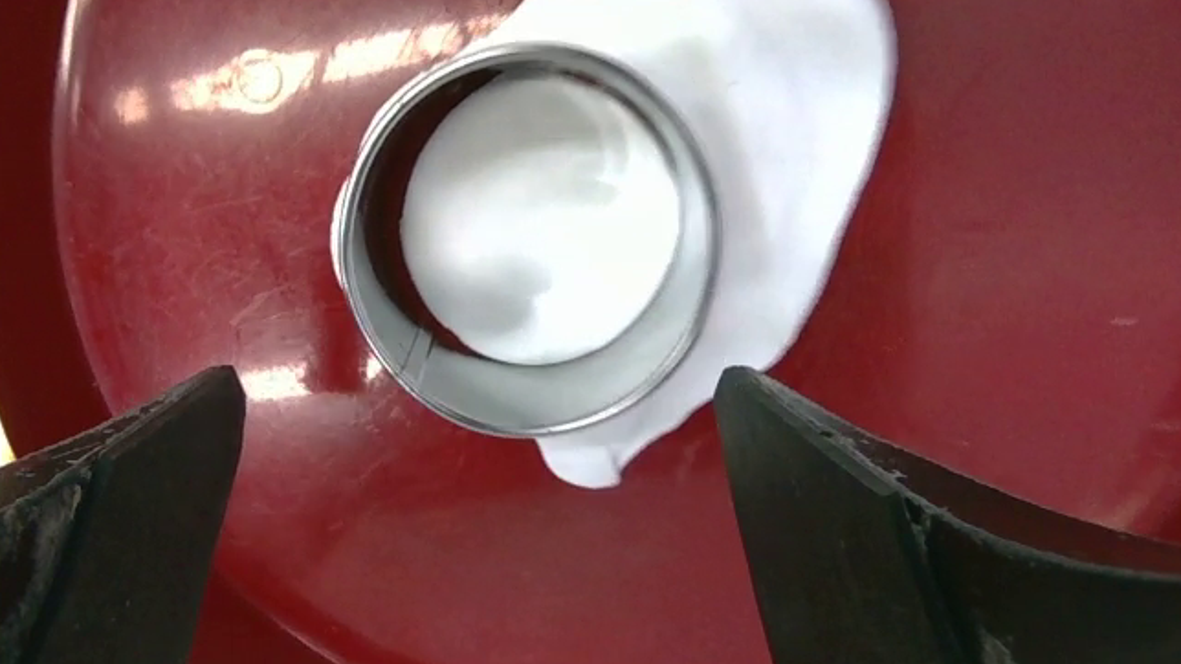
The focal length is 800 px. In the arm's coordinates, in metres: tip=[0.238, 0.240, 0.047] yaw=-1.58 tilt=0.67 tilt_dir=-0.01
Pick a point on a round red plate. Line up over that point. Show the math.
Round red plate: pixel (1042, 332)
Going straight down, the gripper lands at: (481, 339)
Offset right in the picture ≈ 0.128 m
Offset up in the picture ≈ 0.002 m
Picture right, in the arm's axes = (cos(yaw), sin(yaw)) = (cos(-1.58), sin(-1.58)) = (-0.009, -1.000)
Picture up, in the arm's axes = (-sin(yaw), cos(yaw)) = (1.000, -0.009)
Move = offset right · picture right + offset up · picture up = 0.128 · (-0.009, -1.000) + 0.002 · (1.000, -0.009) = (0.001, -0.128) m
New position = tip + move = (0.238, 0.240) + (0.001, -0.128) = (0.239, 0.112) m
Length of the move = √(0.001² + (-0.128)²) = 0.128 m
Lined up before the move (within 0.02 m)? 0.128 ≥ 0.02, so no
